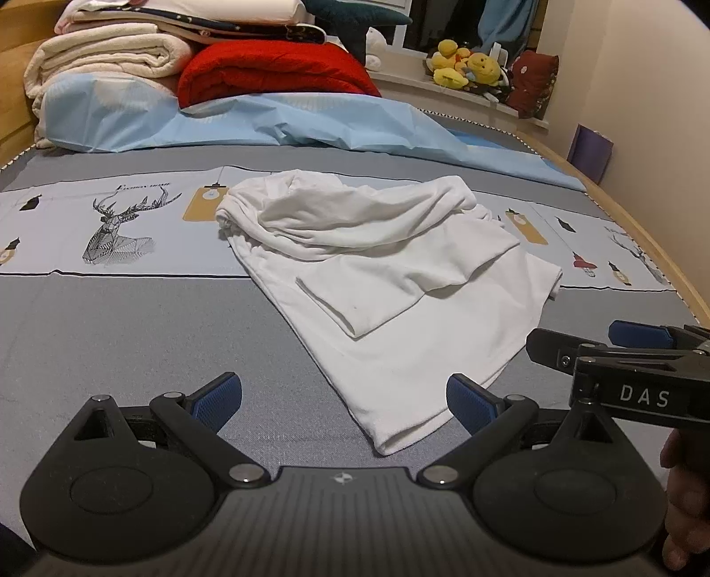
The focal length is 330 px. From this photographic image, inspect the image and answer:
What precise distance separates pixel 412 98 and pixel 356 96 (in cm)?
66.2

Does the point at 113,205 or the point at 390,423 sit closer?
the point at 390,423

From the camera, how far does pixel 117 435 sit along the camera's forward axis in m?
0.064

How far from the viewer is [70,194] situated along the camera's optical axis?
1.606 feet

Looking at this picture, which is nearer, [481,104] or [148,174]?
[148,174]

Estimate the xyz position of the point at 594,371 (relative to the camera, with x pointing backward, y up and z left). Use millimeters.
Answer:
(-94, -27, -90)

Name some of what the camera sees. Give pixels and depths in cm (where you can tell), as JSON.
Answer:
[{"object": "crumpled white garment", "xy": [391, 284], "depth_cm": 40.5}, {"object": "grey bed cover", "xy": [133, 337], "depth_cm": 30.4}, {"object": "red quilt", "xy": [266, 71], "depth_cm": 68.8}, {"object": "wooden bed rail", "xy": [666, 262]}, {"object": "light blue sheet", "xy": [289, 120], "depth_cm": 72.4}]

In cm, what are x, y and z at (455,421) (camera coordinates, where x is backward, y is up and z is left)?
(-28.9, -11.7, -10.3)

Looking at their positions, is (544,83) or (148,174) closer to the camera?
(148,174)

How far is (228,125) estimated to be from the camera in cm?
73.5

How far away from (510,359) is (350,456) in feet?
0.712

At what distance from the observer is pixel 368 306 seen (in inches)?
14.66

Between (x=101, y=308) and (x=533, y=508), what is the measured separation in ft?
1.408

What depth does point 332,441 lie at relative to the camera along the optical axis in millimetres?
265

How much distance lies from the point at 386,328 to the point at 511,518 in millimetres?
317

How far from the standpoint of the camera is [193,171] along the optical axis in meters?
0.589

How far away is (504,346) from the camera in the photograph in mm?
360

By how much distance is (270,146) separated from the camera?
28.74 inches
